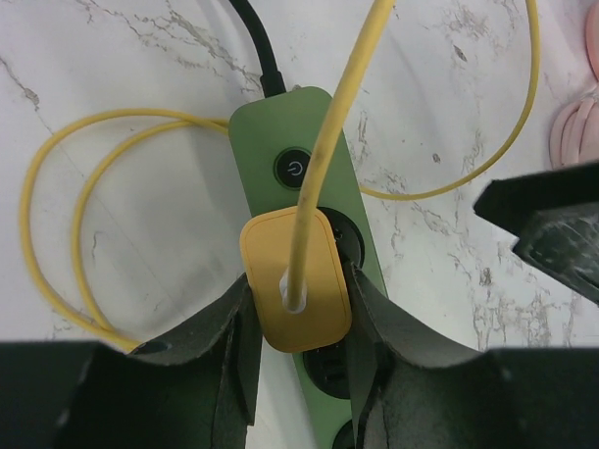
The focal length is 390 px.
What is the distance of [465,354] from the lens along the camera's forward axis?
2.60 inches

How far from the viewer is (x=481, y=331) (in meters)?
0.24

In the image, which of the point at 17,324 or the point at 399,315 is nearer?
the point at 399,315

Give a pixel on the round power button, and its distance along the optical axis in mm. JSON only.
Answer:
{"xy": [295, 170], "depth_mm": 153}

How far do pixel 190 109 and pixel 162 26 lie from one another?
0.132ft

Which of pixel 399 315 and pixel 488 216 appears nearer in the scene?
pixel 399 315

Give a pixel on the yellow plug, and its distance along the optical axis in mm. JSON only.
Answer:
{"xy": [291, 274], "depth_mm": 115}

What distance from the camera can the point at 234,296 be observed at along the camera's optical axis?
0.356 ft

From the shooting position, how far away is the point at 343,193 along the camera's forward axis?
155 millimetres

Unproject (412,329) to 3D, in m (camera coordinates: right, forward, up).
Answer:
(0.025, 0.084, -0.023)

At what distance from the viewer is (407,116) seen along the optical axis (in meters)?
0.23

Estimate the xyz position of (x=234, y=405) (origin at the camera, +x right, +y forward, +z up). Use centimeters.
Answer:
(-1.5, 8.7, -4.1)

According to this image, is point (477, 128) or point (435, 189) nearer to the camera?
point (435, 189)

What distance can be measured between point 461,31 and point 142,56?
0.21 m

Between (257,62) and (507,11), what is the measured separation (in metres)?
0.21

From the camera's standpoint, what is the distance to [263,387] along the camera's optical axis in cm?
18.1

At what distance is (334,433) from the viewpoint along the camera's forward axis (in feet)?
0.53

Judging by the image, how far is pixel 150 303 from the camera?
0.544 feet

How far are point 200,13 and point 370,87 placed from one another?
99 mm
